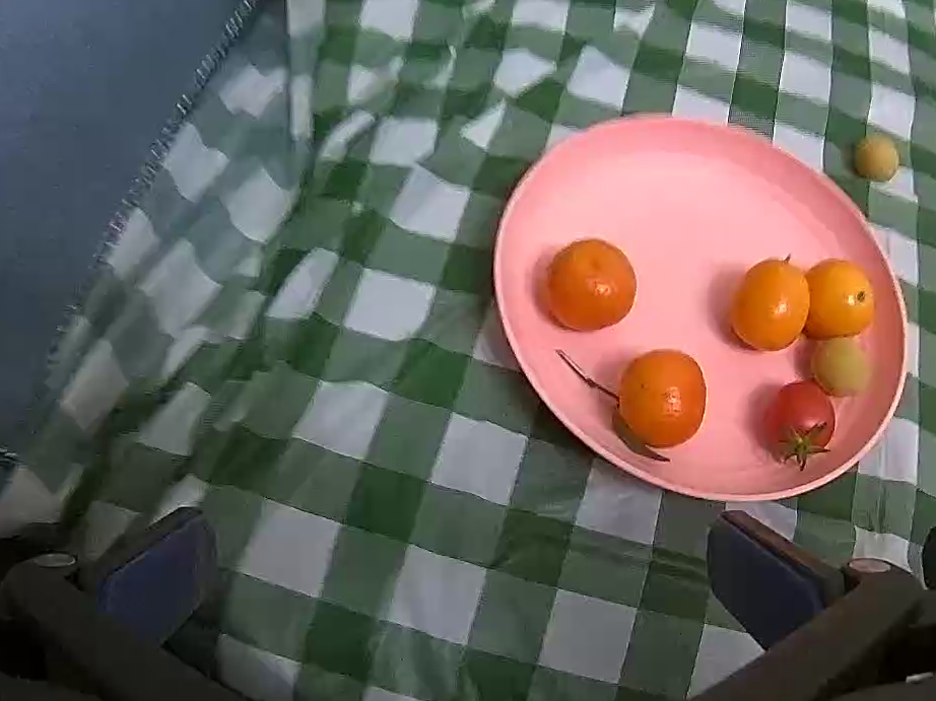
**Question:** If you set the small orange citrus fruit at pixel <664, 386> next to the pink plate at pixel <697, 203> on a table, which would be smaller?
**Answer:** the small orange citrus fruit

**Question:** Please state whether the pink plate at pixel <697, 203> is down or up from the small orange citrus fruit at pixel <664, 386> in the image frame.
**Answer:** up

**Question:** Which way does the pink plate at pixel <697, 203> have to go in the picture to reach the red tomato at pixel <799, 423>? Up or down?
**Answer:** down

